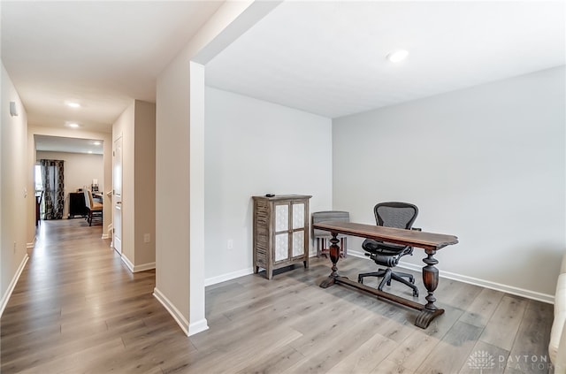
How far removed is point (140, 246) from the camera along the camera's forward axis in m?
3.60

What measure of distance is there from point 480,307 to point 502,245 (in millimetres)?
848

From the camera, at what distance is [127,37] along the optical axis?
6.71 feet

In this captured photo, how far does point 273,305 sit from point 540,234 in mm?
2855

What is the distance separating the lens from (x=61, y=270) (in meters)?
3.58

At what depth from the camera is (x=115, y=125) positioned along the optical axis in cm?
476

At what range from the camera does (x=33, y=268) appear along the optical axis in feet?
11.9

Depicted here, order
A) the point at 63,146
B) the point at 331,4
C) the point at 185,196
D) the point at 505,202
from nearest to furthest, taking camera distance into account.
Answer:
1. the point at 331,4
2. the point at 185,196
3. the point at 505,202
4. the point at 63,146

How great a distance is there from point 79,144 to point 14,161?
16.1 ft

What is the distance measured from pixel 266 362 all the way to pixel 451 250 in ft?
9.12

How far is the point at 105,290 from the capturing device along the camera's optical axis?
9.59 feet

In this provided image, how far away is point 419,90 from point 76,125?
236 inches

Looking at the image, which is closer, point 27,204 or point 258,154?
point 258,154

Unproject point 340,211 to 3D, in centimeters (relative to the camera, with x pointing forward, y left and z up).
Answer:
(444, -97, -42)

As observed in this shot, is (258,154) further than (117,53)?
Yes

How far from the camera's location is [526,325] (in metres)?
2.21

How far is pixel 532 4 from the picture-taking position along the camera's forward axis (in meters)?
1.73

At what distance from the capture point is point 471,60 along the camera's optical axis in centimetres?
249

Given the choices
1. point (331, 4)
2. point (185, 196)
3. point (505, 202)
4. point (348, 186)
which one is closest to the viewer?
point (331, 4)

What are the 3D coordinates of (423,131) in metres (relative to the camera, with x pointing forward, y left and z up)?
(3.60, -1.93, 0.77)

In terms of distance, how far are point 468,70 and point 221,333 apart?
343cm

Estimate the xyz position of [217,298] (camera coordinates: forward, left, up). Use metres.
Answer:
(2.75, 0.68, -1.17)

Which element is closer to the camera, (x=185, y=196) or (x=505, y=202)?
(x=185, y=196)
